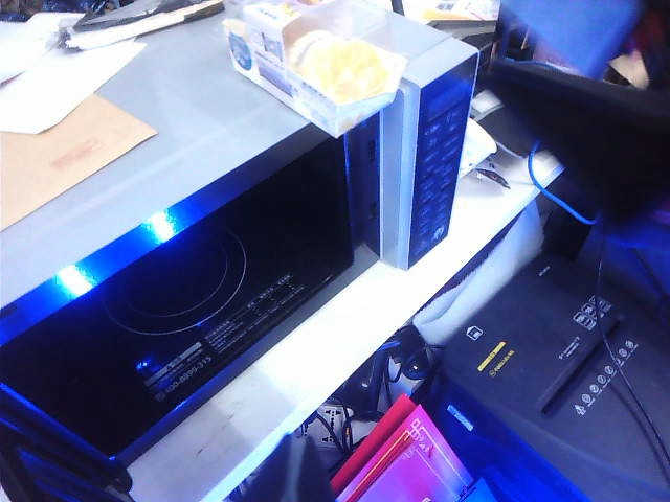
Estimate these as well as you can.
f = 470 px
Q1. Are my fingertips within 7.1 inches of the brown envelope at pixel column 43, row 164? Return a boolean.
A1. False

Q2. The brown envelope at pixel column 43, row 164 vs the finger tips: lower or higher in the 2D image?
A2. Higher

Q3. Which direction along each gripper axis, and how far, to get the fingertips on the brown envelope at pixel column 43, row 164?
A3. 7.8 inches left; 1.1 inches down; 9.8 inches forward

